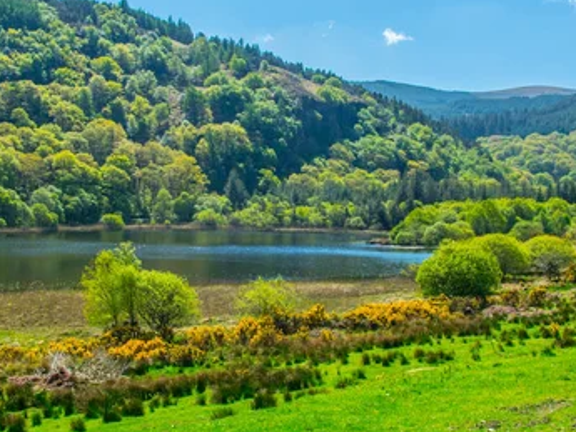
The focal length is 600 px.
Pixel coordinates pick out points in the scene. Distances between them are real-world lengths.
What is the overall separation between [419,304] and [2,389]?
30675 millimetres

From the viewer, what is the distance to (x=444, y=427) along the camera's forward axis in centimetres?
1816

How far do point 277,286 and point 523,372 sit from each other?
92.9 ft

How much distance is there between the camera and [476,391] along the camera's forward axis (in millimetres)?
22215

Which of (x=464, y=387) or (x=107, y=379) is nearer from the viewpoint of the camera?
(x=464, y=387)

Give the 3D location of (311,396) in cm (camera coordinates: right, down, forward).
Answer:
(97, 745, 2485)

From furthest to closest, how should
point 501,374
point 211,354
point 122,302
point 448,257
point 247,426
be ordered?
point 448,257, point 122,302, point 211,354, point 501,374, point 247,426

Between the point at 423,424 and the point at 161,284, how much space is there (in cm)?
2835

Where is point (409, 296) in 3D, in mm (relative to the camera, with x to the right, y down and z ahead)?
(14063, 9281, 69159)

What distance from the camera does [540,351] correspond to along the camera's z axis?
29.2m

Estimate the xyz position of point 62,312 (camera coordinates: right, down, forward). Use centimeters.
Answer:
(-2204, 950, 5912)

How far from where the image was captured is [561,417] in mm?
17302

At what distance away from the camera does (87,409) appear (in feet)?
84.5

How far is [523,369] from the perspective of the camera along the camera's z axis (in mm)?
24757

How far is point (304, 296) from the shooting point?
6944 centimetres

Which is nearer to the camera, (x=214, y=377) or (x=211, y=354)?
(x=214, y=377)

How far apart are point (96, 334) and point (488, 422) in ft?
125

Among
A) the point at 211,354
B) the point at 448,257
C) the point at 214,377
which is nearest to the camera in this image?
the point at 214,377

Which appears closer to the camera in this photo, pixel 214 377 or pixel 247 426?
pixel 247 426

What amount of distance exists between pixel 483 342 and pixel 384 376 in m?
9.49

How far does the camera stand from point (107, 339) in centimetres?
3990

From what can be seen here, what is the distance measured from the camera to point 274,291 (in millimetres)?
46921

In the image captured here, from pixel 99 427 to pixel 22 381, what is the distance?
9.73 m
